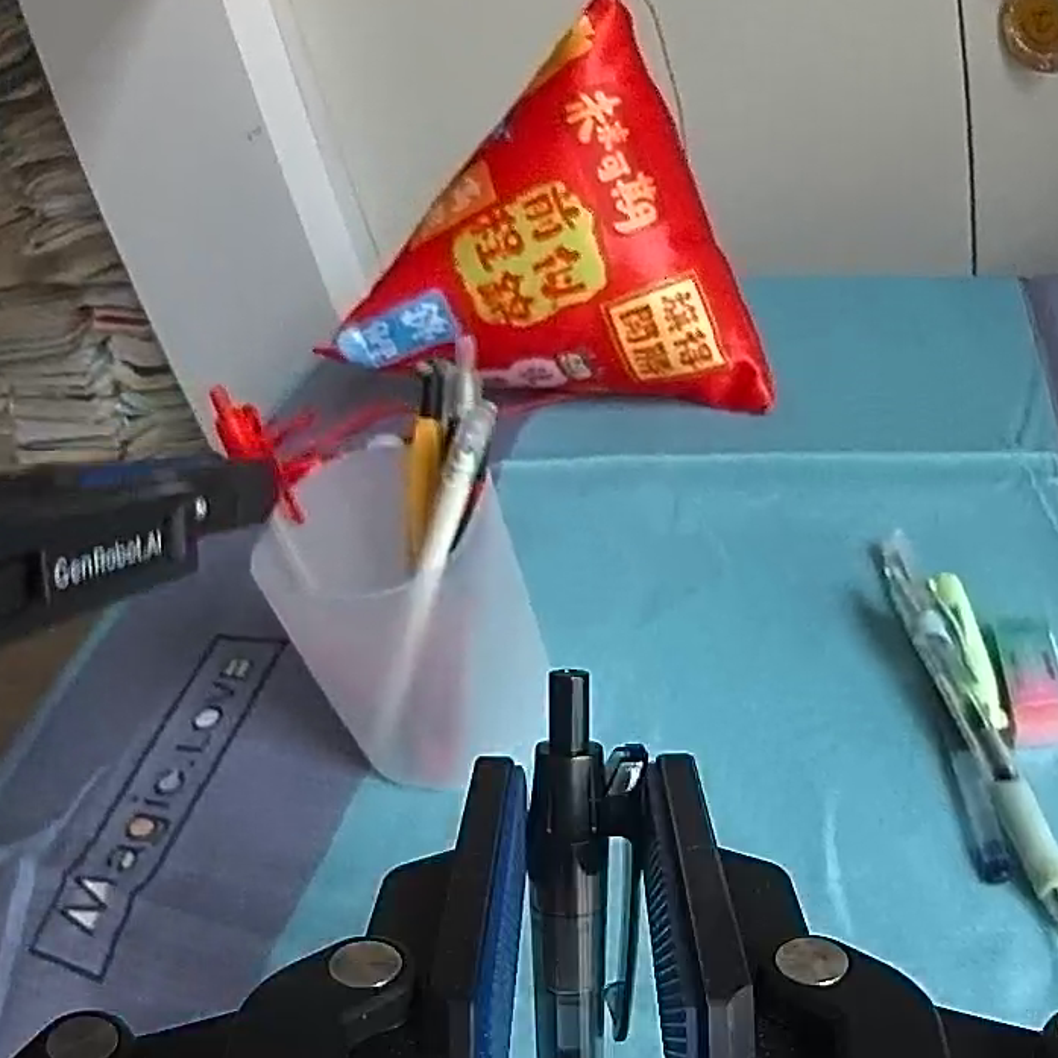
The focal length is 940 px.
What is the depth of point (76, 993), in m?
0.259
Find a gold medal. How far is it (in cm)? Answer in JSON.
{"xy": [1040, 20], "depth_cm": 51.7}
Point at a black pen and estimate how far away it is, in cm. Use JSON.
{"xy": [568, 849], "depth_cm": 11.6}
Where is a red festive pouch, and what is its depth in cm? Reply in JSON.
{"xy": [568, 246], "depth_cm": 39.3}
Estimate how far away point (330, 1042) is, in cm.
6.8
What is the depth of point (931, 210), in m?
0.657
